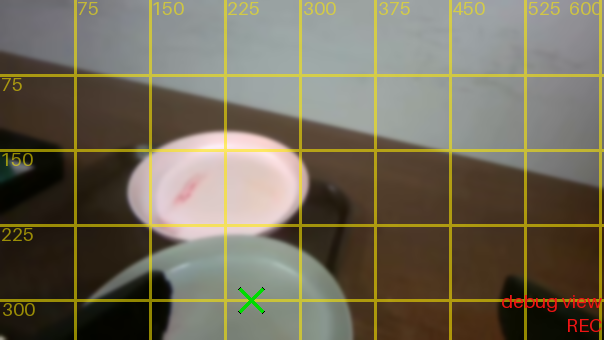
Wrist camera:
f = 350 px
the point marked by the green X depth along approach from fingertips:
14.0 centimeters.
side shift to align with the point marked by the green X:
6.8 centimeters left.
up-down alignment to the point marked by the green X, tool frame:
14.9 centimeters down.
